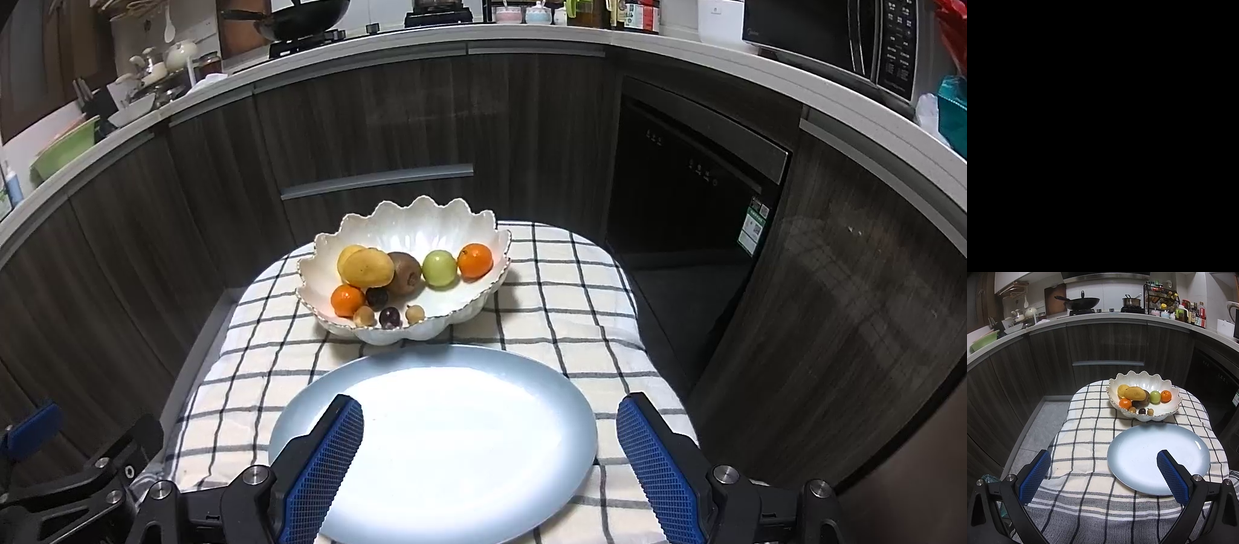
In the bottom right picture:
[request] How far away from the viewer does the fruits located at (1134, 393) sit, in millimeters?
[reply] I'd say 434 mm.
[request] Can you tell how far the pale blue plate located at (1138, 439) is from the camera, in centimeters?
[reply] The camera is 36.9 cm from the pale blue plate located at (1138, 439).
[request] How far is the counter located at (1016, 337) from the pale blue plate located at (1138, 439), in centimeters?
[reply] They're about 108.9 cm apart.
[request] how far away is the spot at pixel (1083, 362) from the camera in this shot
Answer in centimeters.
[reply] Its depth is about 102.1 cm.
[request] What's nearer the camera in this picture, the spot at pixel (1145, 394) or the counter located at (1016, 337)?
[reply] It looks like the spot at pixel (1145, 394) is nearer.
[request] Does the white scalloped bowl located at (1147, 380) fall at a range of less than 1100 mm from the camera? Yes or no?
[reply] Yes
